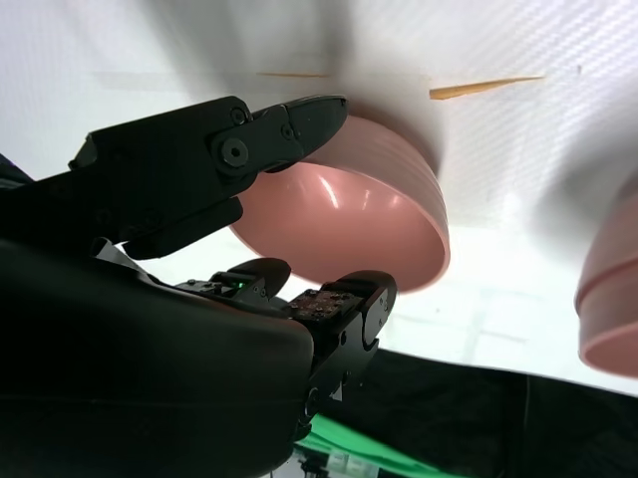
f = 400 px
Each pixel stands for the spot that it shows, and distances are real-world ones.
measured distance point (560, 255) to point (437, 220) = 15.3 cm.
point (397, 119) behind point (276, 366) (depth) = 13.0 cm.
point (118, 219) depth (from camera) = 7.5 cm.
depth at point (560, 255) = 26.8 cm.
